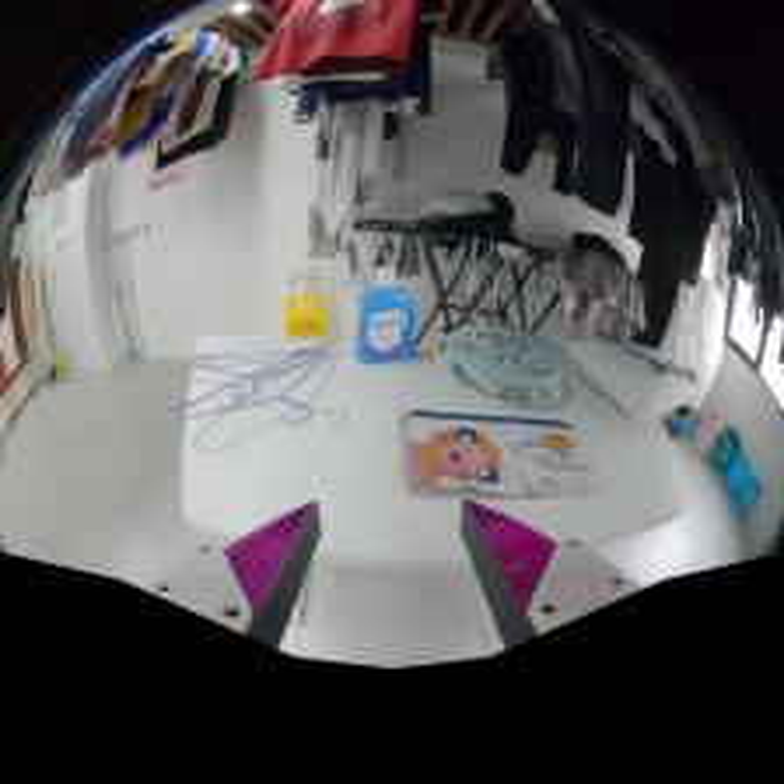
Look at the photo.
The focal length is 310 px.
Q: What depth does the camera see the yellow packet at (306,316) at?
(a) 1621 millimetres
(b) 3123 millimetres
A: a
Q: What depth does the camera see the drying rack at?
(a) 1745 millimetres
(b) 1004 millimetres
A: a
Q: What depth does the camera see the white table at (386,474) at?
(a) 833 millimetres
(b) 449 millimetres
A: b
Q: What depth does the camera see the blue packet at (386,323) at?
(a) 1418 millimetres
(b) 707 millimetres
A: b
